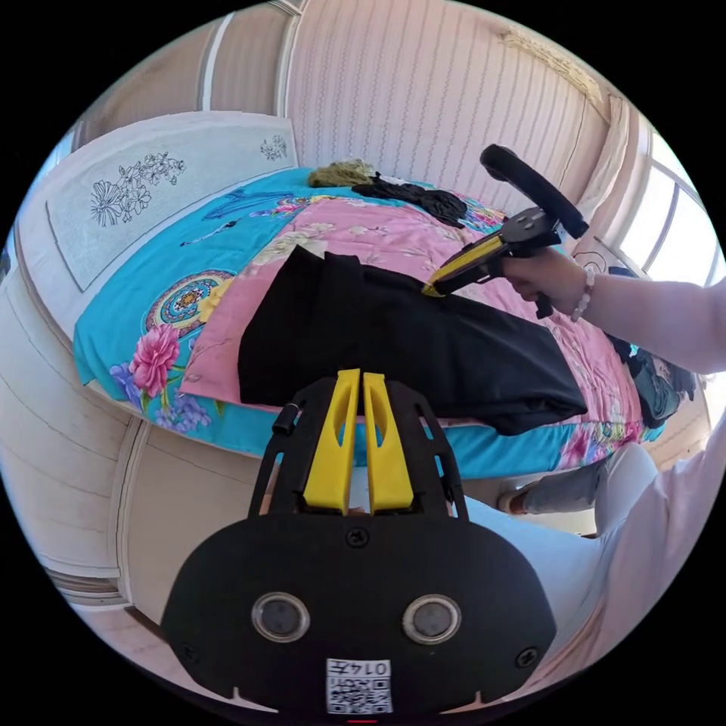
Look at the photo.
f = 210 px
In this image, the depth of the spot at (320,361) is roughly 24.7 cm.
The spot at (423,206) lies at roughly 78.4 cm from the camera.
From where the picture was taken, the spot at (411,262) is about 43.6 cm away.
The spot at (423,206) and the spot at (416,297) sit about 80.2 cm from each other.
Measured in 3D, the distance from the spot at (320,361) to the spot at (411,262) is 33.8 cm.
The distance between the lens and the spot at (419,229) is 57.9 cm.
